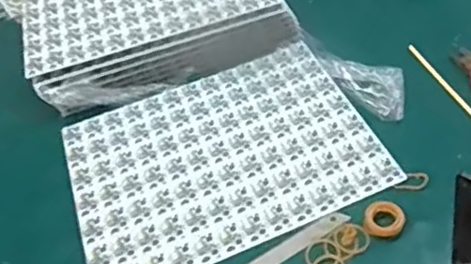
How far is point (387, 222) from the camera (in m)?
0.546
